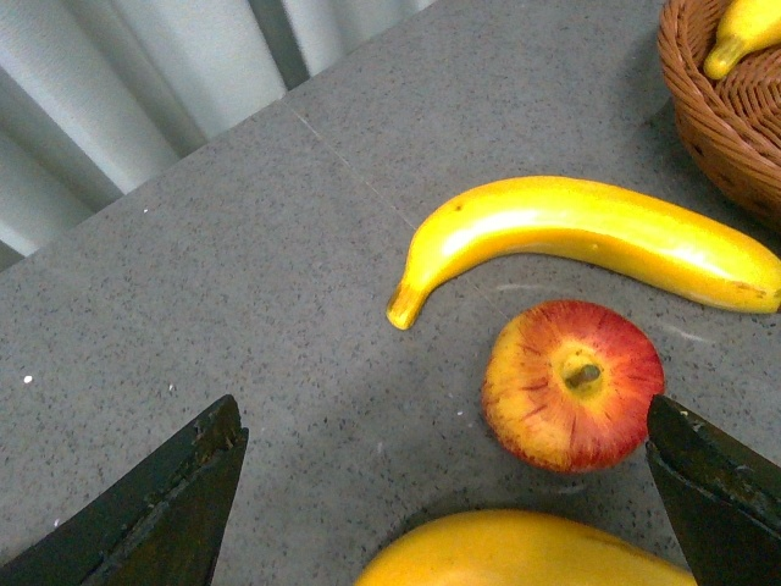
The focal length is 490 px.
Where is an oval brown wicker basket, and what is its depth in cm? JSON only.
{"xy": [727, 119], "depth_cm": 22.7}
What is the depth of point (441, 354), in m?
0.26
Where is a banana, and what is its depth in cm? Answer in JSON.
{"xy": [636, 235], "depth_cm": 23.4}
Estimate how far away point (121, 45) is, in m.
0.34
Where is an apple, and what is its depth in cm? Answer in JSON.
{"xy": [574, 372], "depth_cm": 18.9}
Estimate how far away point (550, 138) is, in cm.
32.0
